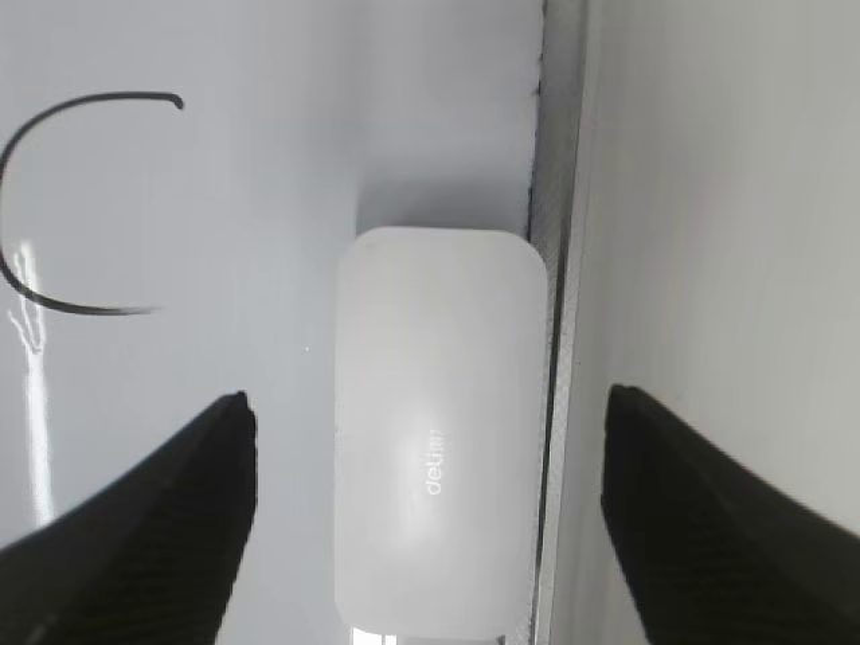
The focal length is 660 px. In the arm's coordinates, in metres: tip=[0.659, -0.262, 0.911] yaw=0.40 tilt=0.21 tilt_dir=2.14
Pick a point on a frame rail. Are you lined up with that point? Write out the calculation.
Frame rail: at (558, 269)
Going straight down, the gripper lands at: (431, 313)
Offset right in the image ≈ 0.043 m
Offset up in the image ≈ 0.012 m
Image right, in the arm's axes = (cos(yaw), sin(yaw)) = (cos(0.40), sin(0.40)) = (0.921, 0.389)
Image up, in the arm's axes = (-sin(yaw), cos(yaw)) = (-0.389, 0.921)
Move = offset right × image right + offset up × image up = 0.043 × (0.921, 0.389) + 0.012 × (-0.389, 0.921) = (0.035, 0.028) m
Target = tip + move = (0.659, -0.262) + (0.035, 0.028) = (0.694, -0.234) m
Length of the move = √(0.035² + 0.028²) = 0.045 m
Lined up (within 0.02 m)? 0.045 ≥ 0.02, so no
